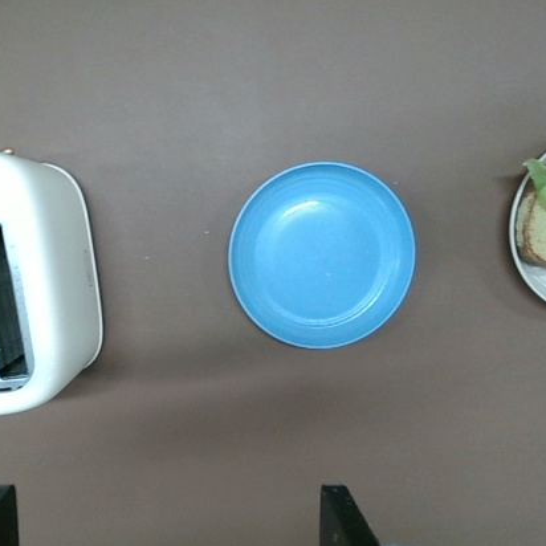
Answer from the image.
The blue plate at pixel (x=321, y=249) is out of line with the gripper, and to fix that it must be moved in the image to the left.
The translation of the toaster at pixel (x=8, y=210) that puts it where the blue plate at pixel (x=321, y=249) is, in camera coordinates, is 28.6 centimeters right, 1.7 centimeters down and 15.3 centimeters forward.
